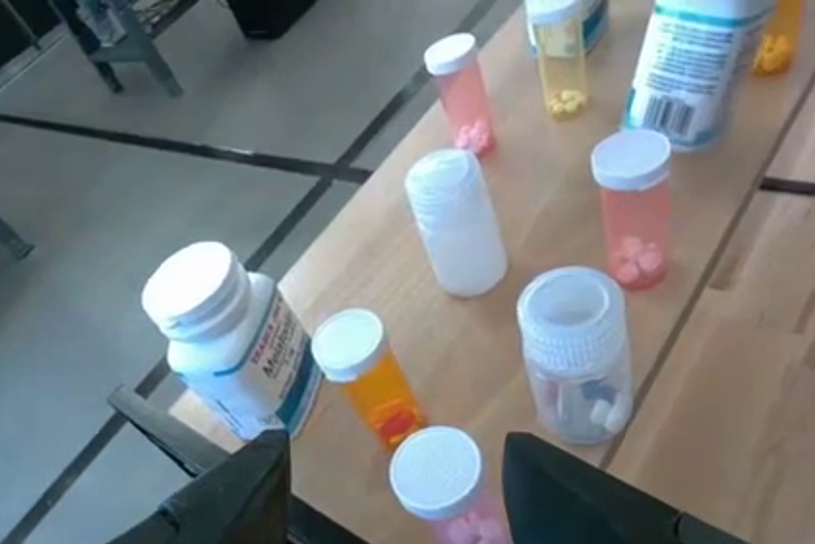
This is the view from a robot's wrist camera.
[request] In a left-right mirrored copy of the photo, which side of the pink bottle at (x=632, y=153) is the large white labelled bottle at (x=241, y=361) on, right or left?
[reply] Right.
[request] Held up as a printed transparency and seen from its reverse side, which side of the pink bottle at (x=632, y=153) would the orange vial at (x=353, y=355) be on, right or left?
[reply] Right.
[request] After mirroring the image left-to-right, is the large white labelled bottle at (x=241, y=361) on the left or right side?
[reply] Right.
